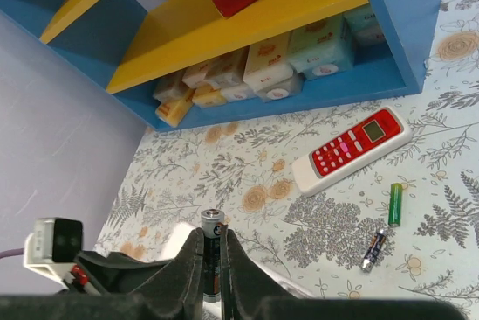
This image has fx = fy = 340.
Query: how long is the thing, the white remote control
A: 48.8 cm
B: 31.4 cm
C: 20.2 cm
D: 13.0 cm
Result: D: 13.0 cm
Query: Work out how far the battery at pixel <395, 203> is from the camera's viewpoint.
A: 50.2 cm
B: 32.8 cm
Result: B: 32.8 cm
